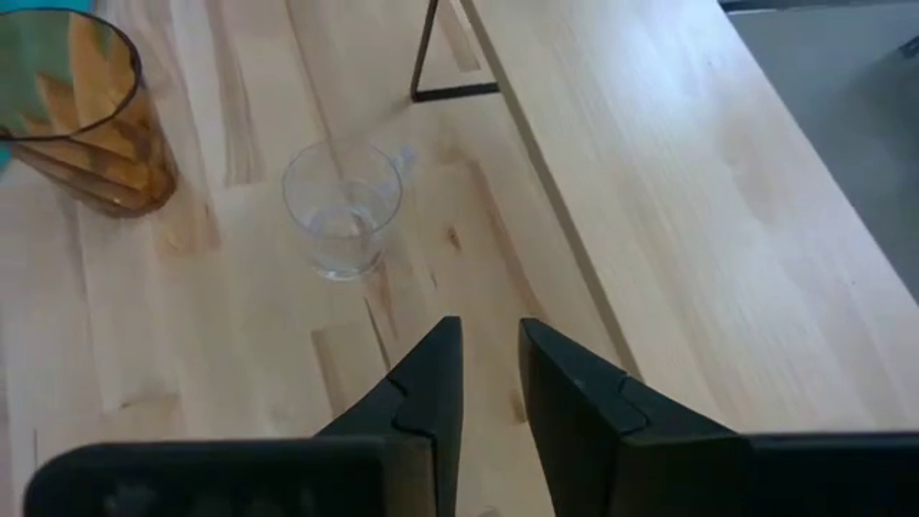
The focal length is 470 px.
Q: Determine whether the gripper is lined up with the cup located at 342,177 to a tolerance of 4.8 cm.
A: no
